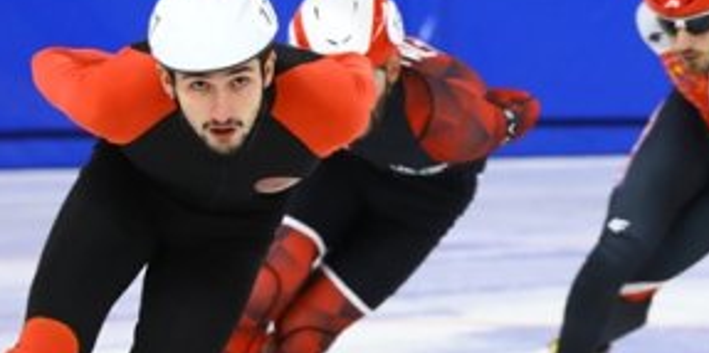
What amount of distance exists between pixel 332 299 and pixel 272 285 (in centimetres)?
30

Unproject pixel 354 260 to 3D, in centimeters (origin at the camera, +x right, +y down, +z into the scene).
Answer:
(0, 21, 1405)

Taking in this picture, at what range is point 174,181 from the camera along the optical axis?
10801mm

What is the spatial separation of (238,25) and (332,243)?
3.79 metres

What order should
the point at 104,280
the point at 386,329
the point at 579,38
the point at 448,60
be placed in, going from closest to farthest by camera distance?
1. the point at 104,280
2. the point at 448,60
3. the point at 386,329
4. the point at 579,38

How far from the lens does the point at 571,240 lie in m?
24.2

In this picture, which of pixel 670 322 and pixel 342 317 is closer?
pixel 342 317

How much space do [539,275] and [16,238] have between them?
3.37m

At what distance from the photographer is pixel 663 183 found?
14721 millimetres

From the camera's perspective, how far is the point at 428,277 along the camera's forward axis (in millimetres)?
21605

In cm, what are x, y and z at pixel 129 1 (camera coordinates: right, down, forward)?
(-123, -96, 3052)

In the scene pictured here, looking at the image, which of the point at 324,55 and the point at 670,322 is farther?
the point at 670,322

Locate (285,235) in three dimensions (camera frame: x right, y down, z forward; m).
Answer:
(-0.17, 0.15, 13.96)

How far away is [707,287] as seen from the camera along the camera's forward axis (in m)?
21.0

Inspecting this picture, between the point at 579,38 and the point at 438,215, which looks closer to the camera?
the point at 438,215

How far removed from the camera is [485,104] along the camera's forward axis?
44.9ft

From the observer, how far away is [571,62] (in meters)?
32.6

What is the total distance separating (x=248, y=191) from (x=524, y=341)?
24.4ft

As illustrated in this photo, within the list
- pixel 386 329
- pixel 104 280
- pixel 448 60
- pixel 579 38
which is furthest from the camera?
pixel 579 38

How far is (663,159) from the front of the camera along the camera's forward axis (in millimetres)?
14847

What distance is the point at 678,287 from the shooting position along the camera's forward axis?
68.6 ft

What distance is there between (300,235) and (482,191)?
1459cm

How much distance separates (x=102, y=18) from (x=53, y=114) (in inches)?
24.7
